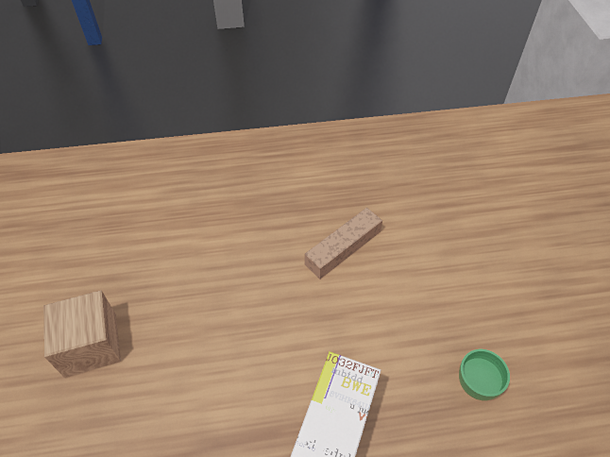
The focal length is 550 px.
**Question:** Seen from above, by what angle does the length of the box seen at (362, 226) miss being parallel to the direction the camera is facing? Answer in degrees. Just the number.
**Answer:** 49

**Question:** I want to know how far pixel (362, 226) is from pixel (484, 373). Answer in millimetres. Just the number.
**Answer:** 148

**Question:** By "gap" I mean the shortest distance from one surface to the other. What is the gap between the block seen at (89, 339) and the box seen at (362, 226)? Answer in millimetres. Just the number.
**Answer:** 155

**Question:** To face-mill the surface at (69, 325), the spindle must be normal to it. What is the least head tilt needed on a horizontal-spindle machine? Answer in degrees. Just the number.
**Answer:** 90

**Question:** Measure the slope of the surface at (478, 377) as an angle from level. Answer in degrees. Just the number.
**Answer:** 0

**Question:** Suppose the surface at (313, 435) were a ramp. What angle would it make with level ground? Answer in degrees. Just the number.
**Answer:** 0

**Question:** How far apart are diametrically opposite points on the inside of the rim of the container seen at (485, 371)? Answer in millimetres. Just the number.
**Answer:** 31

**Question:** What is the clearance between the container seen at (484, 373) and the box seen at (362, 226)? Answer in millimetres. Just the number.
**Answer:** 122

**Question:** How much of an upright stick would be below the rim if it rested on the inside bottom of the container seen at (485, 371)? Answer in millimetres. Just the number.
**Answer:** 11

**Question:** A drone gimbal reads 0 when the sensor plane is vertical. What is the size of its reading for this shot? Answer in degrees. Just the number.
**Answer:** 54

